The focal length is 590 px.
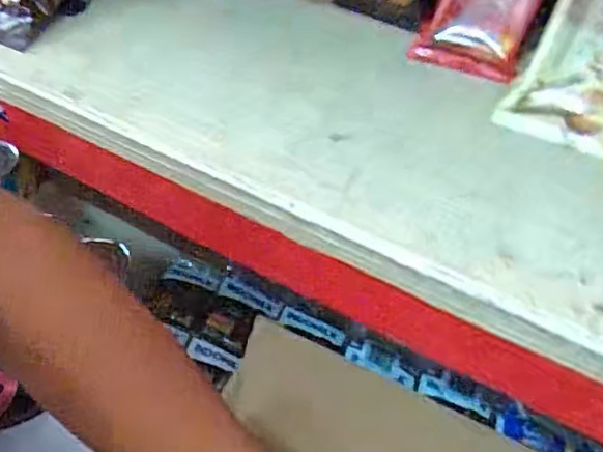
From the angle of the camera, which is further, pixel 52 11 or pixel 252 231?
pixel 52 11

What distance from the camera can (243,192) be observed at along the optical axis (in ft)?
1.13

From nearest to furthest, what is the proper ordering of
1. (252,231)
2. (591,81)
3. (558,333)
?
(558,333) → (252,231) → (591,81)

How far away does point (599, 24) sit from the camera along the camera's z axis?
397 millimetres

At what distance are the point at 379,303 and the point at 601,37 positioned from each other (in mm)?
216

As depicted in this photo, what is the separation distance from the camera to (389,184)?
15.00 inches

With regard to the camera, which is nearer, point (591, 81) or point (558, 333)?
point (558, 333)

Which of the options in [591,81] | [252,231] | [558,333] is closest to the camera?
[558,333]

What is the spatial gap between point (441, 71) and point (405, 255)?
0.20 m

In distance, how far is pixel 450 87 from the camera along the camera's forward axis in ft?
1.51

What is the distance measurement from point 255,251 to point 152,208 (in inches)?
3.19

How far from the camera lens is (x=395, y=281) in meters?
0.34

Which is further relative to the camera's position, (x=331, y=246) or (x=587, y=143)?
(x=587, y=143)

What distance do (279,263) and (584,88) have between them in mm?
224

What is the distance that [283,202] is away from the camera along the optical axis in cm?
34.2

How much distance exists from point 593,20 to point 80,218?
1.226 ft

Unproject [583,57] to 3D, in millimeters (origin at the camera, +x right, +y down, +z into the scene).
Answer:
(174, -108, 403)

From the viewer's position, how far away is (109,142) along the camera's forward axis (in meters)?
0.38

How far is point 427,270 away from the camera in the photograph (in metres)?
0.33

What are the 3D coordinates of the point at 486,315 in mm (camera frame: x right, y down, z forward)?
(91, 44, 328)

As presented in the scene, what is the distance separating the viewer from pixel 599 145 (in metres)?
0.42

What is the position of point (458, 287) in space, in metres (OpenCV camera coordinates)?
(0.077, 0.030, 0.323)

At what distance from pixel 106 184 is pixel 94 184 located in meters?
0.01
